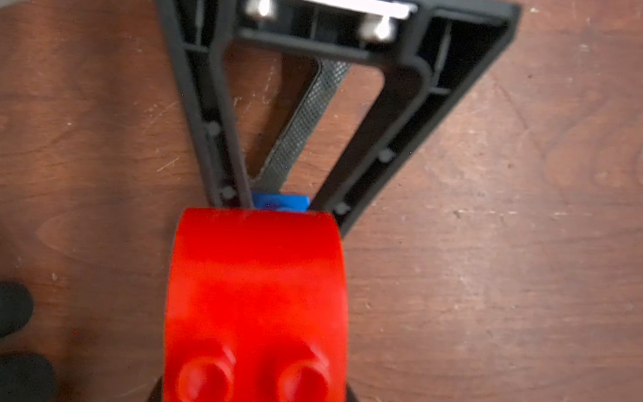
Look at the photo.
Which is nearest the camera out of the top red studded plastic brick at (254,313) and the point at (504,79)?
The top red studded plastic brick at (254,313)
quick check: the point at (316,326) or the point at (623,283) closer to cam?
The point at (316,326)
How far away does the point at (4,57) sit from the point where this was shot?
14.7 cm
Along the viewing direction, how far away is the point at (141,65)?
15.5 cm
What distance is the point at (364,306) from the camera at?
17.6 cm
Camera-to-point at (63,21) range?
14.9 cm
